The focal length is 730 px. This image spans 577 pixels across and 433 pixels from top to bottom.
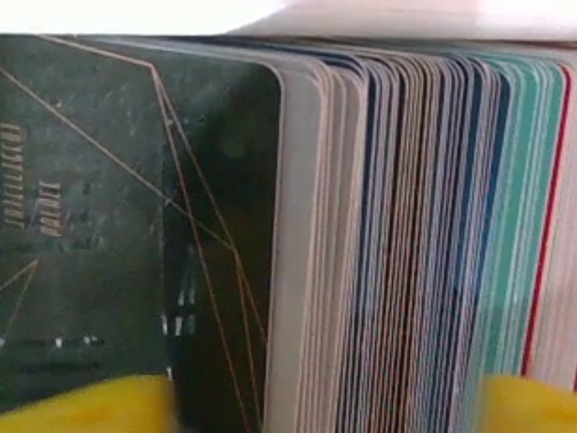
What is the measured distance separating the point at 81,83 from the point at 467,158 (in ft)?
0.166

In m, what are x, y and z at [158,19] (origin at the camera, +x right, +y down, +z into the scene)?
(-0.014, -0.022, 0.080)

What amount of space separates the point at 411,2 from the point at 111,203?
4.7 centimetres

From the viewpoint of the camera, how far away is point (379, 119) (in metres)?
0.087

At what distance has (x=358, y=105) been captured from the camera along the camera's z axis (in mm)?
83

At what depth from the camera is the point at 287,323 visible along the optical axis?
0.090 metres

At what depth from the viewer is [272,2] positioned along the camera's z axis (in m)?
0.086

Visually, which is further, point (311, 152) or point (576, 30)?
point (576, 30)

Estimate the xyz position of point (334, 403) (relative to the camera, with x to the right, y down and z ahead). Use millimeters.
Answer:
(6, 24, 99)

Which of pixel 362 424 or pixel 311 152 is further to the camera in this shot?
pixel 362 424

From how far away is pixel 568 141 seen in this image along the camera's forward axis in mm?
108

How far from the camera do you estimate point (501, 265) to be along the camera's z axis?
10.9cm

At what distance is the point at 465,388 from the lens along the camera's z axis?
0.373 ft

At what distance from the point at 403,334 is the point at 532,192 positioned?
2.9 centimetres

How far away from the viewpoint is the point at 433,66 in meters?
0.090

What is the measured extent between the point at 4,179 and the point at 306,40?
0.044 metres

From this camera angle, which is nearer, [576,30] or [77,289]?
[77,289]

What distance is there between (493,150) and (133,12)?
5.2 centimetres

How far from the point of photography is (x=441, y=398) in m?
0.111

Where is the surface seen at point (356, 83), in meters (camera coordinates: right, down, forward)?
(0.008, -0.015, 0.083)

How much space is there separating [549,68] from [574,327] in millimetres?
48
